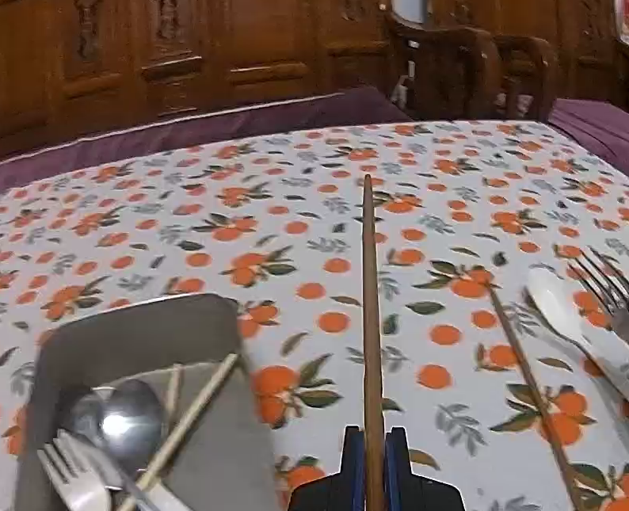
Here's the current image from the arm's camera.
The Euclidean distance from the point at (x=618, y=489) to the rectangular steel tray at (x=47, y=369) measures 0.327 metres.
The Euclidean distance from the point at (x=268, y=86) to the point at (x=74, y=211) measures 0.830 metres.
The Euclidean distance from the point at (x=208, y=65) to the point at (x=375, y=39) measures 0.448 metres.
